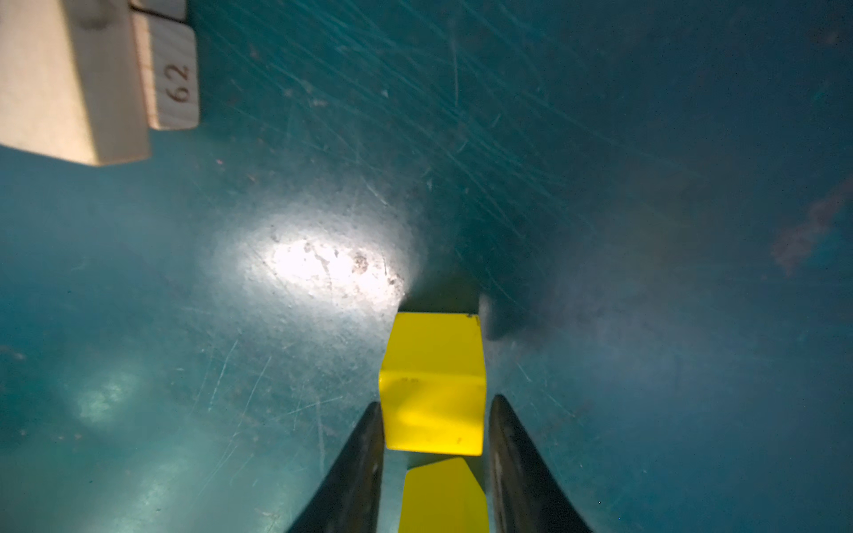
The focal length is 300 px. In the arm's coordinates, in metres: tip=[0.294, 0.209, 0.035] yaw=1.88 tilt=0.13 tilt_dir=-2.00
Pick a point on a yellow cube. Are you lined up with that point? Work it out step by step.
Yellow cube: pixel (433, 383)
Spot straight below the gripper: (426, 415)
Gap right in the picture ≈ 0.002 m
Gap up in the picture ≈ 0.017 m
Picture right, in the arm's axes = (cos(yaw), sin(yaw)) = (cos(1.88), sin(1.88)) = (-0.304, 0.953)
Picture up, in the arm's axes = (-sin(yaw), cos(yaw)) = (-0.953, -0.304)
Move = gap right * picture right + gap up * picture up = 0.002 * (-0.304, 0.953) + 0.017 * (-0.953, -0.304) = (-0.017, -0.003) m
Goal = tip + move = (0.294, 0.209) + (-0.017, -0.003) = (0.277, 0.206) m
Length of the move = sqrt((-0.017)^2 + (-0.003)^2) = 0.017 m
Lined up (within 0.02 m)? 0.017 < 0.02, so yes
